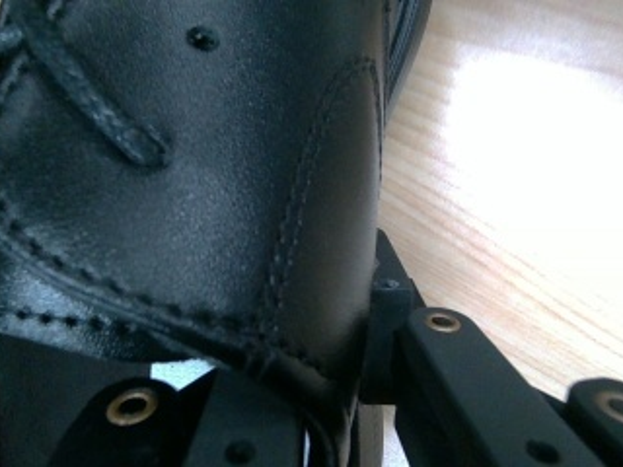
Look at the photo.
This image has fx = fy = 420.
Prompt: Quick check: how far is the leather side wall at pixel (176, 195) from point (228, 158)? In cm, please.
Response: roughly 1.0 centimeters

Prompt: From the camera's point of view, which is nearer: point (622, 49) or the leather side wall at pixel (176, 195)?
Response: Closer: the leather side wall at pixel (176, 195)

Prompt: Estimate the distance from the camera to point (111, 109). In cm, please.
Response: Close to 6.0 centimeters.

Prompt: Give me the depth of point (357, 117). In cm, please.
Response: Maybe 8.1 centimeters.

